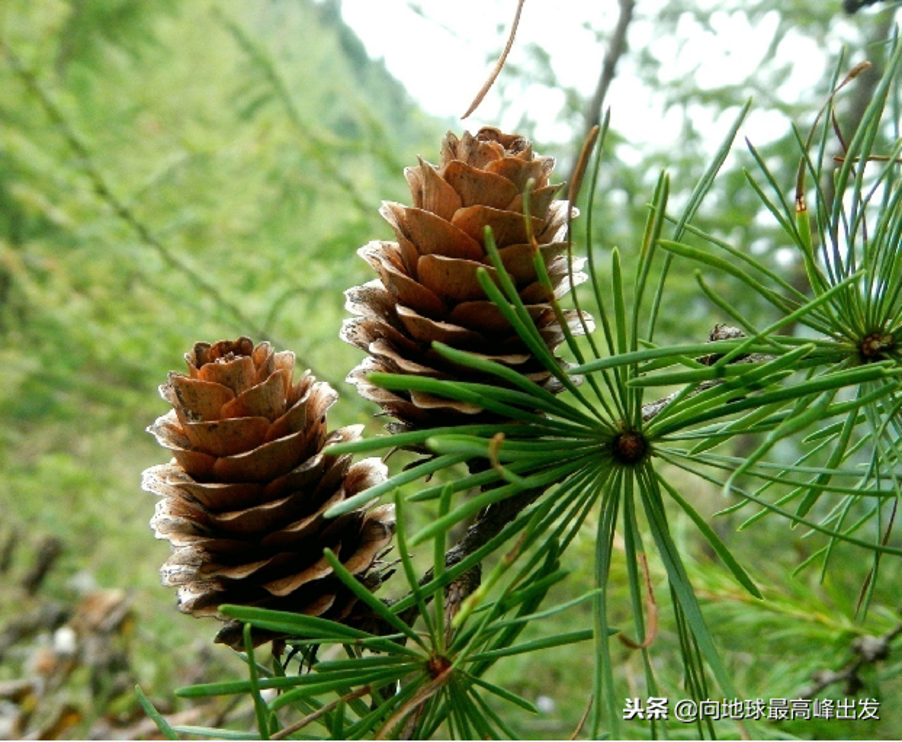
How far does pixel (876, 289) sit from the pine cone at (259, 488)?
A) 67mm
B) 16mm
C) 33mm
A
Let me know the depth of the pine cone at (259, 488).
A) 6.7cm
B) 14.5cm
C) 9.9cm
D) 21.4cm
C
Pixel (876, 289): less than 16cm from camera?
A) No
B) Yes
B
